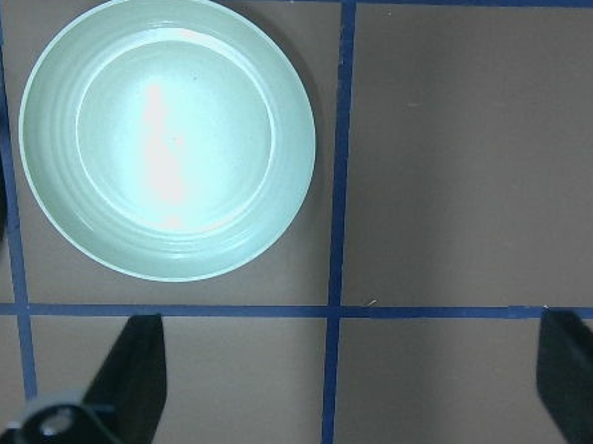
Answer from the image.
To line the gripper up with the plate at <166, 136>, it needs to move 11 centimeters left.
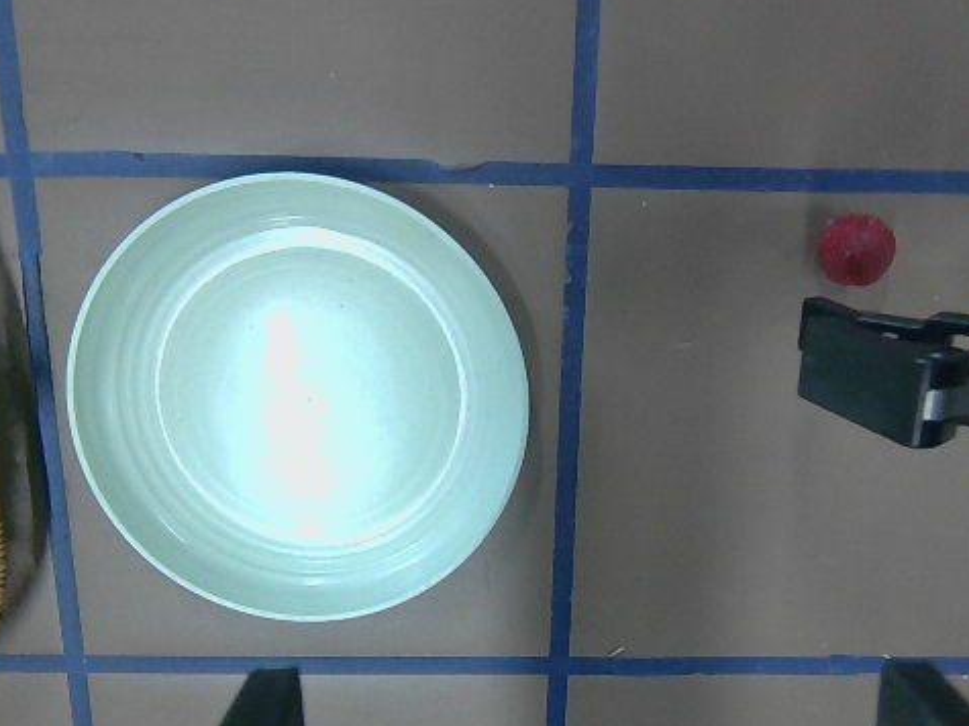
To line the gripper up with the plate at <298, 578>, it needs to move 12 centimeters left.
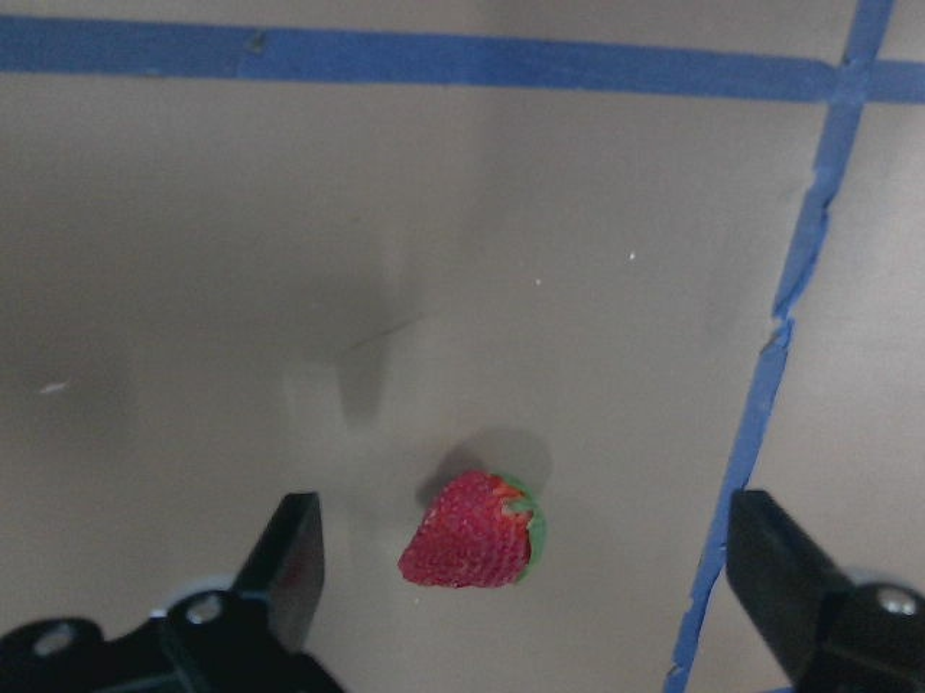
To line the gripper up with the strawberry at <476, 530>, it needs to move 1 centimeter left.
